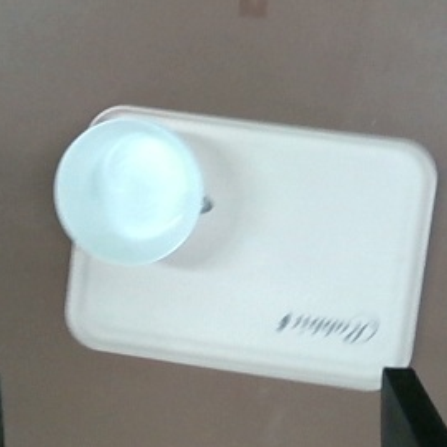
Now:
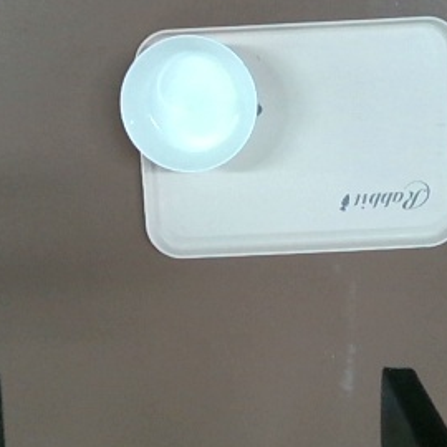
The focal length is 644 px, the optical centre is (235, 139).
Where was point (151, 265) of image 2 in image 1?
[65, 351]
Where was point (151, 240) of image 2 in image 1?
[69, 326]
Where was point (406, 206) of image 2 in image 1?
[349, 339]
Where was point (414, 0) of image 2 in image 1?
[393, 122]
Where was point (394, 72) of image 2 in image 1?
[360, 193]
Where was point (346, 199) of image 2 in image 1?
[286, 319]
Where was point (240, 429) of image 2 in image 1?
out of view
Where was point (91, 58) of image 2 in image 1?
[44, 120]
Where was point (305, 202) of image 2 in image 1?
[241, 314]
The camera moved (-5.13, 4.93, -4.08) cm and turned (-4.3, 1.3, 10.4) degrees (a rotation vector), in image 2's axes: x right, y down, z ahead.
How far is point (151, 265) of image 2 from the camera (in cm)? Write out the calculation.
Same point in image 1: (65, 351)
Lens distortion: small
With the camera's turn undone = (65, 351) rotated by (4.3, -1.3, -10.4) degrees = (90, 328)
Shift in y = 328 - 265 = 63 px
Pixels from centre = 328 - 139 = 189 px
Depth = (focal length * move down - pixels from centre * move ahead) / shift = (644 * 4.93 - 189 * (-4.08)) / 63 = (3174.92 - (-771.12)) / 63 = 3946.04 / 63 = 62.6 cm
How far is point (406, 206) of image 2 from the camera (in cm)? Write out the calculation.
Same point in image 1: (349, 339)
Lens distortion: small
With the camera's turn undone = (349, 339) rotated by (4.3, -1.3, -10.4) degrees = (361, 265)
Shift in y = 265 - 206 = 59 px
Pixels from centre = 265 - 139 = 126 px
Depth = (focal length * move down - pixels from centre * move ahead) / shift = (644 * 4.93 - 126 * (-4.08)) / 59 = (3174.92 - (-514.08)) / 59 = 3689 / 59 = 62.5 cm
